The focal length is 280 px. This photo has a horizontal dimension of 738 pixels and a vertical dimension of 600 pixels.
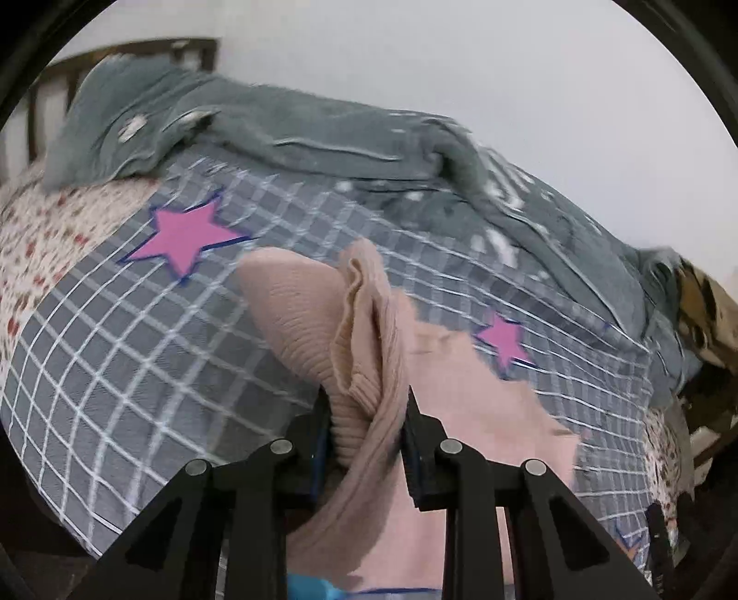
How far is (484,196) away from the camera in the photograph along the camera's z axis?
416mm

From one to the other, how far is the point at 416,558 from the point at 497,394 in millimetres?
206

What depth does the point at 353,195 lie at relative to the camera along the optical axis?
1.370 ft

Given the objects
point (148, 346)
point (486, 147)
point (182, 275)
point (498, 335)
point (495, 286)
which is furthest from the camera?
point (486, 147)

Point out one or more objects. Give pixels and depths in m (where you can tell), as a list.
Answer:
- blanket (116, 360)
- pink sweater (466, 393): 0.275 m

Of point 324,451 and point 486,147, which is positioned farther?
point 486,147

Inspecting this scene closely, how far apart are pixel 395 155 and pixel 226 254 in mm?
305

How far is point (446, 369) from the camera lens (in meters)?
0.294

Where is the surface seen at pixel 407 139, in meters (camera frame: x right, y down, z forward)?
(0.071, -0.296, 0.392)

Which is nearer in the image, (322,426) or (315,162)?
(322,426)

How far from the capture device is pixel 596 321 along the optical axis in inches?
15.46

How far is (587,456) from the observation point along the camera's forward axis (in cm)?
27.1

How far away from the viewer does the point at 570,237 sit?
1.466 ft

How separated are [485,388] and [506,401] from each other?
0.029 m

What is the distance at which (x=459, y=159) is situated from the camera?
386mm

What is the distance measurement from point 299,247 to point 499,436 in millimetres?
330

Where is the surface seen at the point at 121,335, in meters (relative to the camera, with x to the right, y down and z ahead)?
(-0.233, 0.014, 0.197)

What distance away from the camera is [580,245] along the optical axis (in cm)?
44.3
